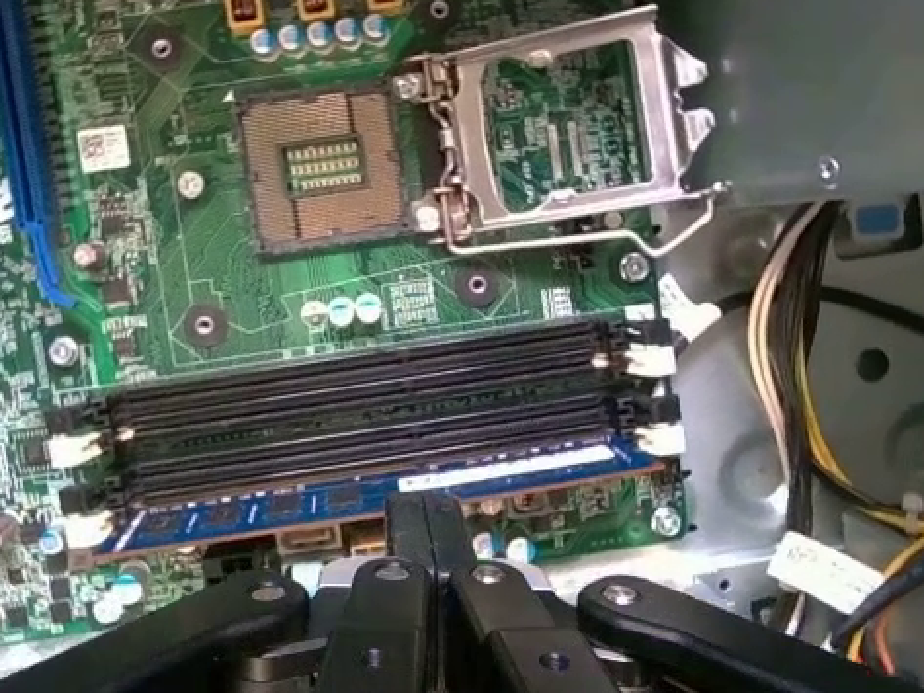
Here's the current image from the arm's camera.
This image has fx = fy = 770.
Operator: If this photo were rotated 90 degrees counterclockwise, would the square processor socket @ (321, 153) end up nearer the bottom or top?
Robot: bottom
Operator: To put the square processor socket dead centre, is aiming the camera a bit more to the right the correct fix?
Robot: no
